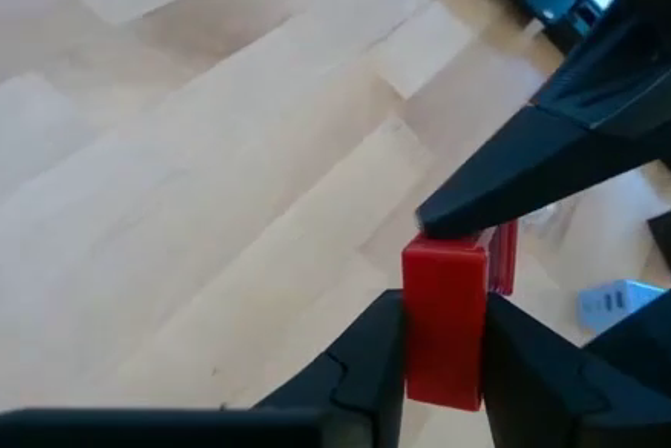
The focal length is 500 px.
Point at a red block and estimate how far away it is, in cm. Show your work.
Location: (445, 326)
Opposite edges: (459, 240), (459, 408)
Span in the image = 408 - 240 = 168 px
Actual span ≈ 3.4 cm
Depth = focal length · actual span / span in the image = 500 · 3.4 / 168 = 10.1 cm
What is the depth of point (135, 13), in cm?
28.8
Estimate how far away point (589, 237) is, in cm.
40.2
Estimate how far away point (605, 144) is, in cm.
9.1
